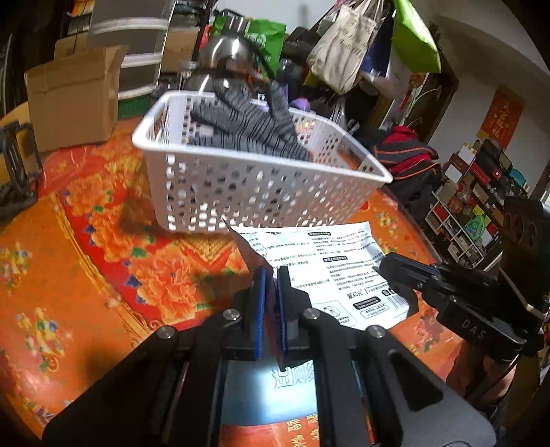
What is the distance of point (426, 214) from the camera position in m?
0.712

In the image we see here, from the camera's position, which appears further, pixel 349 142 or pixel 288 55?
pixel 288 55

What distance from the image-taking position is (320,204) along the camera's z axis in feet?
0.803

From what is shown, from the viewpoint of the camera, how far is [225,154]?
0.530 feet

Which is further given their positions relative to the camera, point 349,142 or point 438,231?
point 438,231

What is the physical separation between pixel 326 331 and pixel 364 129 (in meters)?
1.097

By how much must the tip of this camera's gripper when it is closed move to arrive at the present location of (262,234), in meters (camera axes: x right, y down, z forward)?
(-0.005, -0.022, 0.032)

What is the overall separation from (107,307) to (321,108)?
0.798m

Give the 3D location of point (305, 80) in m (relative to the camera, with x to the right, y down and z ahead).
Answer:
(0.207, -0.786, 1.016)

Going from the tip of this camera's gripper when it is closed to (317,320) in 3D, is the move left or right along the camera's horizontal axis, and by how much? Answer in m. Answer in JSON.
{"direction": "right", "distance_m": 0.019}

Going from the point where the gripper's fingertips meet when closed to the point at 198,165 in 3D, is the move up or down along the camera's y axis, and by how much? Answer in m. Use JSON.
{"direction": "up", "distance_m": 0.079}

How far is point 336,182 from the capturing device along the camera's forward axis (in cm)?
21.7

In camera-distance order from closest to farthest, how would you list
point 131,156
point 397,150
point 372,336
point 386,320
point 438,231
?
point 372,336 → point 386,320 → point 131,156 → point 397,150 → point 438,231

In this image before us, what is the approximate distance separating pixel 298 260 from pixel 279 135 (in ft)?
0.652

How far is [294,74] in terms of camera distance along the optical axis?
993 millimetres

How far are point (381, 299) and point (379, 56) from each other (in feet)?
2.907

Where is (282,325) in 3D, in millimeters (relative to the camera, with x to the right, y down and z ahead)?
(5, 42, 77)

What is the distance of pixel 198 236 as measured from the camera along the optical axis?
0.252 meters

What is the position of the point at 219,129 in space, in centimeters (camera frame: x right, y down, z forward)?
(-6.1, -10.7, 23.7)

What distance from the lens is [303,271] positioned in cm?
14.3

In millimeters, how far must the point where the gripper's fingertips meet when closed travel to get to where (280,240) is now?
37

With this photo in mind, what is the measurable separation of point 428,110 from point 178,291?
319.5 centimetres

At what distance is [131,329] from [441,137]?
11.939 ft

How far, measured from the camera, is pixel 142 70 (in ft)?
1.204

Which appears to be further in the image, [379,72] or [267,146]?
[379,72]

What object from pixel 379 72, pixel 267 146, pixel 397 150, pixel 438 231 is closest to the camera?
pixel 267 146

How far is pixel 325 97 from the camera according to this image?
35.21 inches
